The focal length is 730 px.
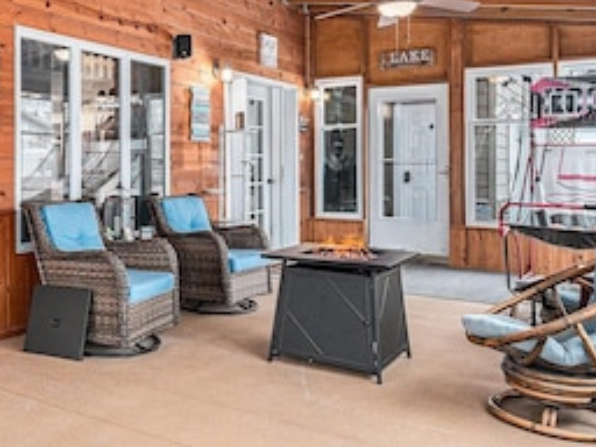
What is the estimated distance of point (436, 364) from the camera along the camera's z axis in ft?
15.8

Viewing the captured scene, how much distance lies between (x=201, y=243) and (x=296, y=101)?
3907mm

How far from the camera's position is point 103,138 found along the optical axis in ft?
19.3

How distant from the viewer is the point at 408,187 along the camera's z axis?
9.58 m

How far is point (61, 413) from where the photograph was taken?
351 centimetres

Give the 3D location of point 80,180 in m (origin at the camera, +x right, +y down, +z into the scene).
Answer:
(-1.73, -0.34, 5.59)

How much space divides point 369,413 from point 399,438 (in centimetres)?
34

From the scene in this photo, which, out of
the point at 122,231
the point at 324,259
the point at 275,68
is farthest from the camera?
the point at 275,68

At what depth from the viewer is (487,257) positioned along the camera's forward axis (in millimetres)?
9165

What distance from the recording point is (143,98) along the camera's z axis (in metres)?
6.40

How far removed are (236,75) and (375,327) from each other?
4248 mm

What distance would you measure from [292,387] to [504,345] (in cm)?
112

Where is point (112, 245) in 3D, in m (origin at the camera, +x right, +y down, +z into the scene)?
(-1.36, 0.16, 5.22)

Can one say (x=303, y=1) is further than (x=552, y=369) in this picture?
Yes

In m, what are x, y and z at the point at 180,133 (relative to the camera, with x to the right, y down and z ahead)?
(-1.14, -0.86, 6.90)

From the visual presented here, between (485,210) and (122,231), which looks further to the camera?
(485,210)

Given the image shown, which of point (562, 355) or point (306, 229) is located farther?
point (306, 229)

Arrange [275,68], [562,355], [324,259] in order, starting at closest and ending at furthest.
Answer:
[562,355]
[324,259]
[275,68]

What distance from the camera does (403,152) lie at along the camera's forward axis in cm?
957

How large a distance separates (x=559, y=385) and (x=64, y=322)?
9.03ft

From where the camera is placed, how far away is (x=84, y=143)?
18.5ft

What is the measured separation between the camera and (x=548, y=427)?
3.70 m

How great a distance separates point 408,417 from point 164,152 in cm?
373
